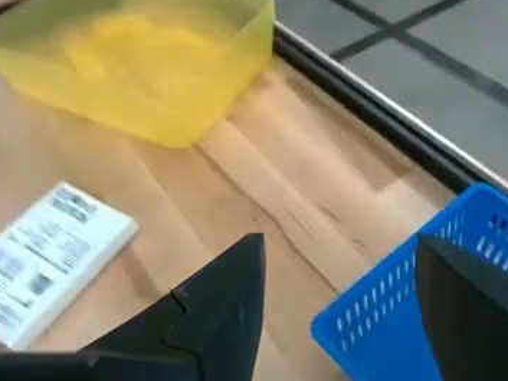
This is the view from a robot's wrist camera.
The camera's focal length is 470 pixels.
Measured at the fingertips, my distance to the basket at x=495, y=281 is 36 mm.
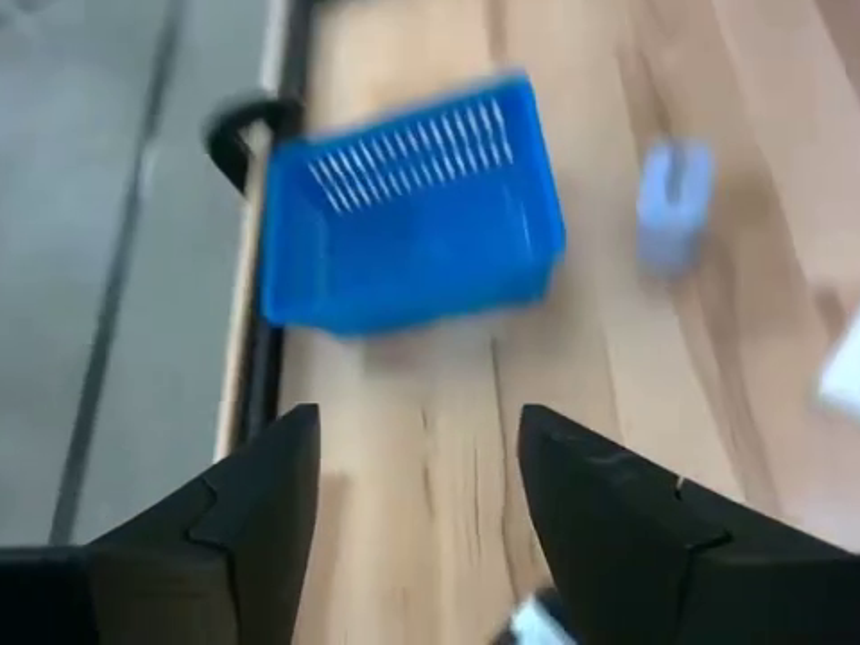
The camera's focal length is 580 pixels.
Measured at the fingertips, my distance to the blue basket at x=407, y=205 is 268 mm.
